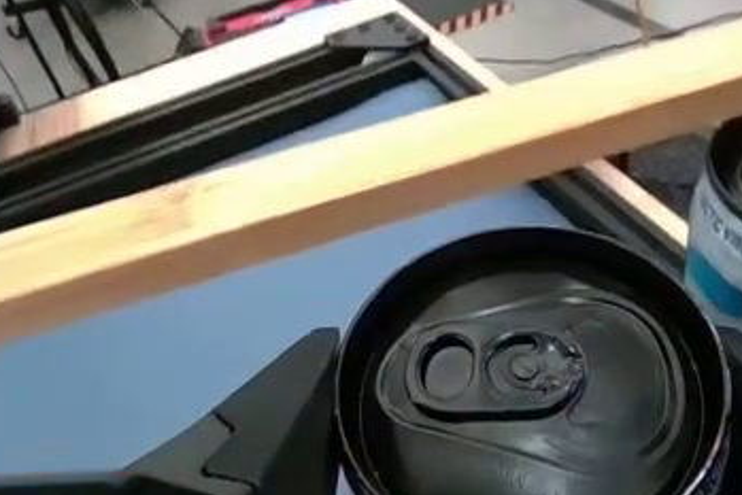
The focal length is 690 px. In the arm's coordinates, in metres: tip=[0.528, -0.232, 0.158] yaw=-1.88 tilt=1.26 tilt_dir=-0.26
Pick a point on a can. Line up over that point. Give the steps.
Can: at (526, 417)
Where the gripper would land: (519, 362)
Error right in the image ≈ 0.001 m
Error up in the image ≈ -0.020 m
Image right, in the arm's axes = (cos(yaw), sin(yaw)) = (cos(-1.88), sin(-1.88)) = (-0.304, -0.953)
Image up, in the arm's axes = (-sin(yaw), cos(yaw)) = (0.953, -0.304)
Move = error right * image right + error up * image up = 0.001 * (-0.304, -0.953) + (-0.020) * (0.953, -0.304) = (-0.019, 0.005) m
Goal = tip + move = (0.528, -0.232) + (-0.019, 0.005) = (0.509, -0.227) m
Distance to move = sqrt((-0.019)^2 + 0.005^2) = 0.01965 m
Already lined up (within 0.02 m)? 0.01965 < 0.02, so yes
